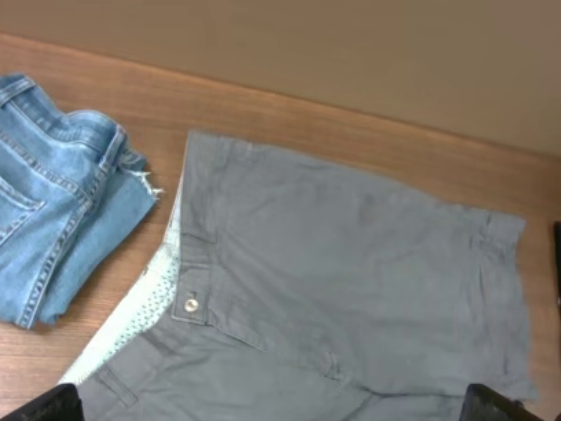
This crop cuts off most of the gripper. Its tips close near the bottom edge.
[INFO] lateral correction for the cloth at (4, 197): left
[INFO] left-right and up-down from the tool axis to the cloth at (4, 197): left by 0.266 m, then down by 0.074 m
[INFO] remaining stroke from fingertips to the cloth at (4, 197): 0.341 m
